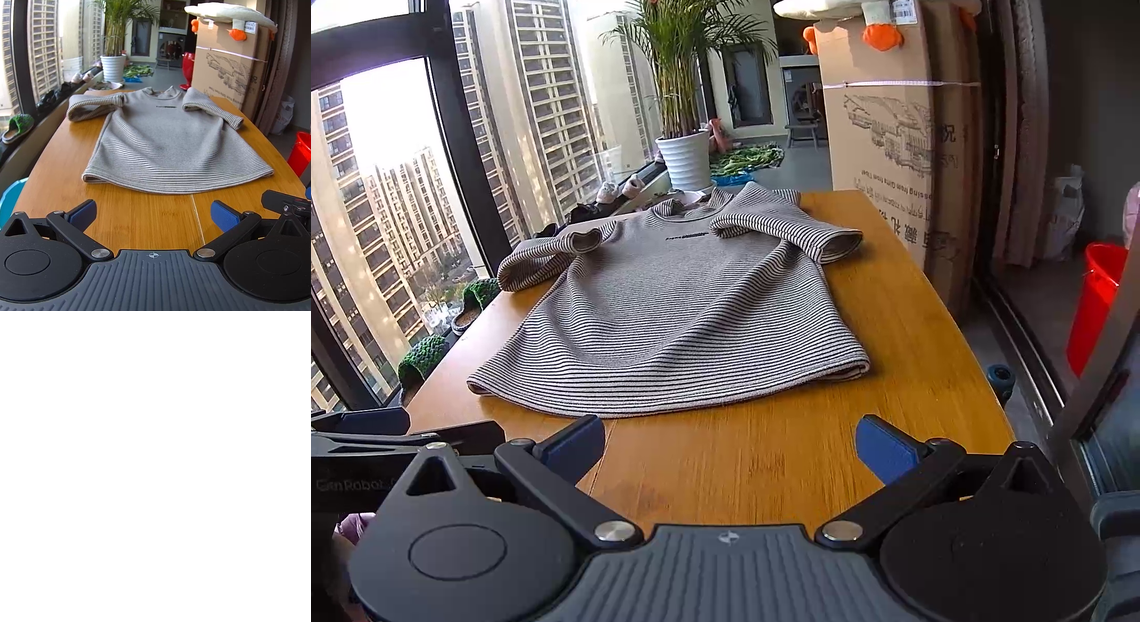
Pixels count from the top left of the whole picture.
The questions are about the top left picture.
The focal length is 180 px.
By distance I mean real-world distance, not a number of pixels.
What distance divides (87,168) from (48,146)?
14.0 centimetres

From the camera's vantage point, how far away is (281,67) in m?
1.039

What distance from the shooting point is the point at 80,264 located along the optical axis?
0.050 m

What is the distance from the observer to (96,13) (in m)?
2.216

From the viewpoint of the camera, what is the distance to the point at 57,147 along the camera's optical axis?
32.0 cm

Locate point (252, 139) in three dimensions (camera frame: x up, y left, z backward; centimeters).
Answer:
(4.0, -24.3, -40.5)

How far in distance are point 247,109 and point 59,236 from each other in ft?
3.409

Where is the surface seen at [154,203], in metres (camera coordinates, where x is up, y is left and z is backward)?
(-0.066, 0.001, -0.240)

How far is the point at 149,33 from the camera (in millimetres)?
3307

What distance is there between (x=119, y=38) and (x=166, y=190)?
2.182 m

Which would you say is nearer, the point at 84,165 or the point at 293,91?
the point at 84,165

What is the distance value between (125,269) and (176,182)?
220 millimetres

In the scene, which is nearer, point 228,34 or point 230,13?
point 230,13

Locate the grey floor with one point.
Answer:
[167, 77]

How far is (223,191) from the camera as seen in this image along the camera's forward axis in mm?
264

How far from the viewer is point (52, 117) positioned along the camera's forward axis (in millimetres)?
1101

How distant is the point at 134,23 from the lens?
123.81 inches

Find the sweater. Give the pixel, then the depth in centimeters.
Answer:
[165, 146], 33.6 centimeters

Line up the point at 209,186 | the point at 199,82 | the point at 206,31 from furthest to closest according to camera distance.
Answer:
the point at 199,82, the point at 206,31, the point at 209,186
